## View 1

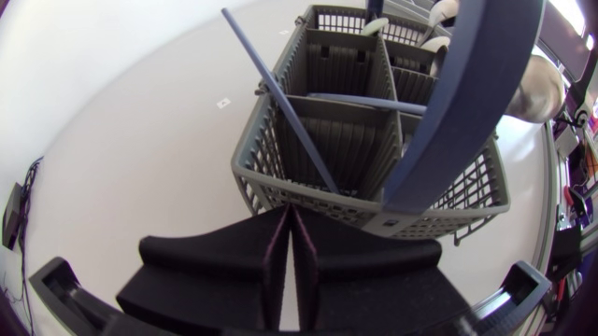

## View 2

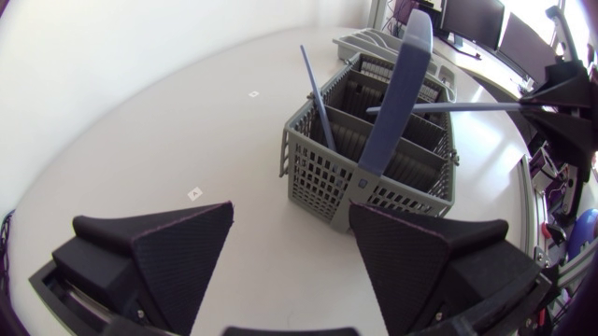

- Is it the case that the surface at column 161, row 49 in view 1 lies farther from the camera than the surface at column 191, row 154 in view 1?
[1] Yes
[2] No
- [1]
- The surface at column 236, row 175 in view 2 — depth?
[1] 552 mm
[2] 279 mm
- [2]
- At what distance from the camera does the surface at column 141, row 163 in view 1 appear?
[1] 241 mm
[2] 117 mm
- [1]
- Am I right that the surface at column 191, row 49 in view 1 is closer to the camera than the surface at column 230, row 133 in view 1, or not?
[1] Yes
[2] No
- [2]
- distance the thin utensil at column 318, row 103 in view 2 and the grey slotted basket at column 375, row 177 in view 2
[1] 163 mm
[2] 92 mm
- [2]
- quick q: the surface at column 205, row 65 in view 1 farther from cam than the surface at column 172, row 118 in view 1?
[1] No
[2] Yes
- [2]
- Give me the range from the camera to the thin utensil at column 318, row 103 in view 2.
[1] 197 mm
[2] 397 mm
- [1]
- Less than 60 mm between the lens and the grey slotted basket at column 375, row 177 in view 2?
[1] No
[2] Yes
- [1]
